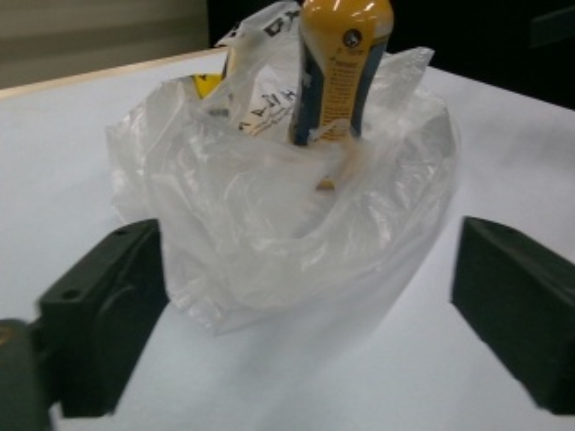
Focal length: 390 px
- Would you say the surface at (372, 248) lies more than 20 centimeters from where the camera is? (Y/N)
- Y
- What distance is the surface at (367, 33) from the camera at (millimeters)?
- Maybe 236 millimeters.
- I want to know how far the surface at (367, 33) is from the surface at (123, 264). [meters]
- About 0.217 meters, straight-line.
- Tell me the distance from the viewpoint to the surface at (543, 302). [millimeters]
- About 71 millimeters.
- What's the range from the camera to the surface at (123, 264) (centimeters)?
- Estimated at 7.3 centimeters.
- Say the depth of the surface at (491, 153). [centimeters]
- The camera is 37.8 centimeters from the surface at (491, 153).
